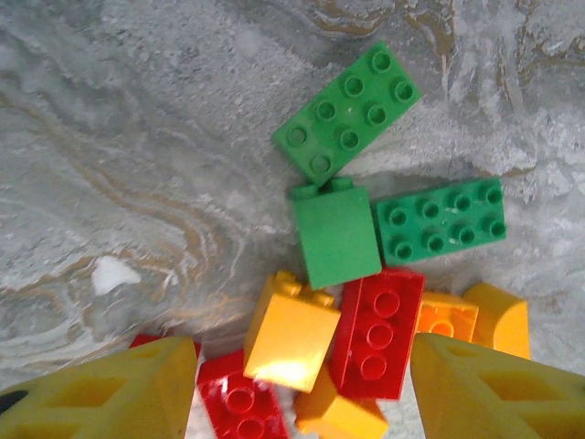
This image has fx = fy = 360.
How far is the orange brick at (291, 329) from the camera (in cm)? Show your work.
Real span: about 4.4 cm
Edges: (272, 382), (307, 287)
Span in the image = sqrt((307 - 272)^2 + (382 - 287)^2) = 101 px
Depth = focal length * real span / span in the image = 360 * 4.4 / 101 = 15.7 cm
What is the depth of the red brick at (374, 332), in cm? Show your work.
Real span: about 6.5 cm
Edges: (361, 399), (387, 268)
Span in the image = sqrt((387 - 361)^2 + (399 - 268)^2) = 134 px
Depth = focal length * real span / span in the image = 360 * 6.5 / 134 = 17.5 cm
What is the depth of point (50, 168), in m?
0.161
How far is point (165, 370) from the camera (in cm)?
7.5
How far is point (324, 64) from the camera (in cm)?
17.2
